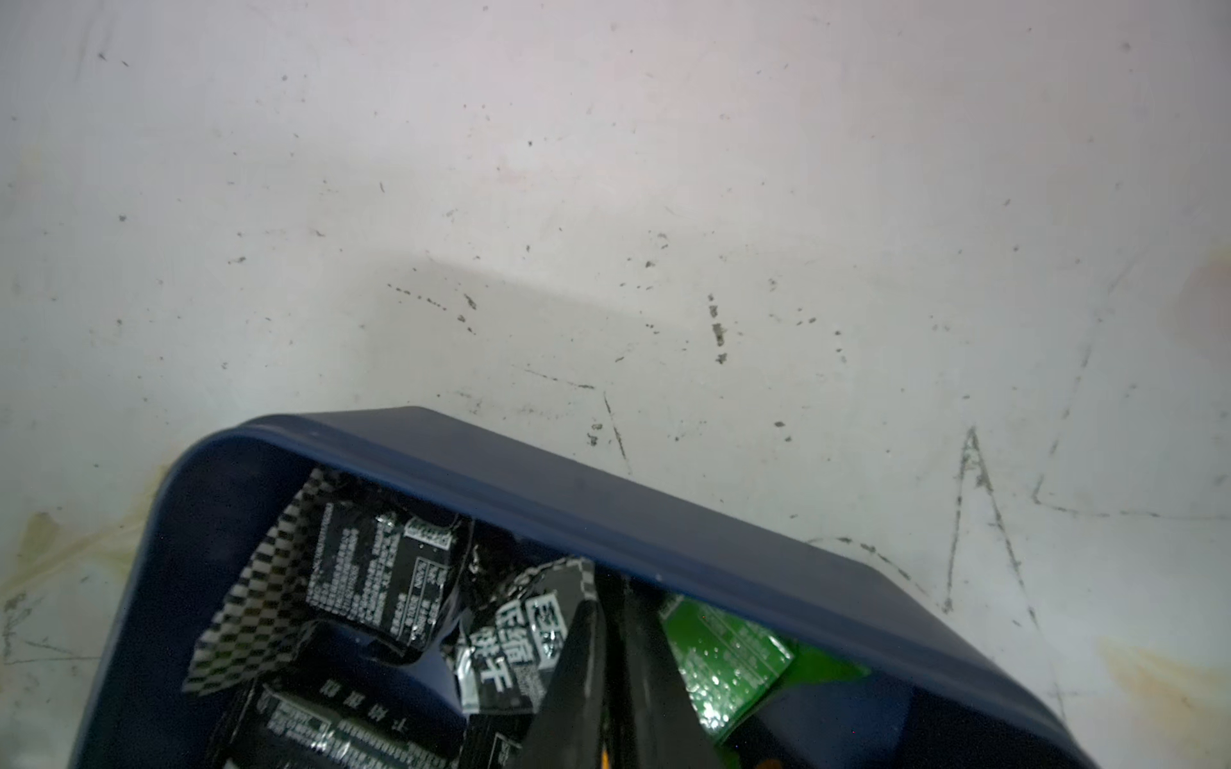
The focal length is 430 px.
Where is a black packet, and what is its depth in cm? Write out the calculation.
Pixel: (391, 543)
Edge pixels: (315, 551), (457, 598)
Span in the image = sqrt((457 - 315)^2 + (598 - 551)^2) = 150 px
Actual span: about 4.4 cm
Depth = focal length * actual span / span in the image = 430 * 4.4 / 150 = 12.6 cm
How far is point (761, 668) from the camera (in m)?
0.108
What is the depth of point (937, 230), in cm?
13.0
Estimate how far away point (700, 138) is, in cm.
13.8
